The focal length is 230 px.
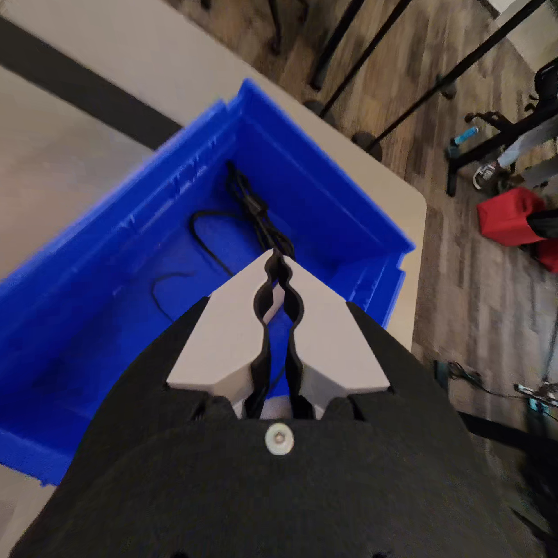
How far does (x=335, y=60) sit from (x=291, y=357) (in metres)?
2.11

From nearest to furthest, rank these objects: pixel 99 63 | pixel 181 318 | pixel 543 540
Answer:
pixel 181 318 < pixel 99 63 < pixel 543 540

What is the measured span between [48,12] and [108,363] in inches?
13.48

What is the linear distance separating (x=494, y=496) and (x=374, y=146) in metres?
1.75

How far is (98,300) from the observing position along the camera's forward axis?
0.630ft

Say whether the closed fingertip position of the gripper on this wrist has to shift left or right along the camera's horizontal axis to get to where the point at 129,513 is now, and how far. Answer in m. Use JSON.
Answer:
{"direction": "left", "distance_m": 0.026}

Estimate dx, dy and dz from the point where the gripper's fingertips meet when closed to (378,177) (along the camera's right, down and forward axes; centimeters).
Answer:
(16.4, -15.2, 23.3)

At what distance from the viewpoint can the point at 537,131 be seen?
62.57 inches

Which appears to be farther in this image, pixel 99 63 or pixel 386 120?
pixel 386 120

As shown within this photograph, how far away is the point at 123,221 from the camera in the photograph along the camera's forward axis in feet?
0.51

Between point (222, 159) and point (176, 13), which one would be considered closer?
point (222, 159)

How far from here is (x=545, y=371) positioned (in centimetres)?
193.8

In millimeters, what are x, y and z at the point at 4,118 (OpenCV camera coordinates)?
(-235, -137, 201)

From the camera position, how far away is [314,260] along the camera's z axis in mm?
304

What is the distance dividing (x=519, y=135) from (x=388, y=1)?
1.57m

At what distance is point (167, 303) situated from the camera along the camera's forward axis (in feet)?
0.74

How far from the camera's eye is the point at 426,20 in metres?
2.16

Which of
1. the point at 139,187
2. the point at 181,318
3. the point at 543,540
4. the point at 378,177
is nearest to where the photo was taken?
the point at 181,318

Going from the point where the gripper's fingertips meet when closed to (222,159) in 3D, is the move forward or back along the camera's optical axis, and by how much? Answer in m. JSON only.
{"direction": "forward", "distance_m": 0.076}

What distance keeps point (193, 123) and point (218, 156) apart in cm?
5.8

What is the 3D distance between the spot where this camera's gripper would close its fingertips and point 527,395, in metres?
2.56

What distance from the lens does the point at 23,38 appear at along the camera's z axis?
216mm

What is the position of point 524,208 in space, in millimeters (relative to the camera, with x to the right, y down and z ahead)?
(1830, -525, 1744)

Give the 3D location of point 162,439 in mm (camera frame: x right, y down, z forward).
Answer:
(-24, 34, 49)

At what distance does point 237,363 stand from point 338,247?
0.795 ft

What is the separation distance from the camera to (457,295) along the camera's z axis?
5.362ft

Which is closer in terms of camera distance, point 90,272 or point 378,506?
point 378,506
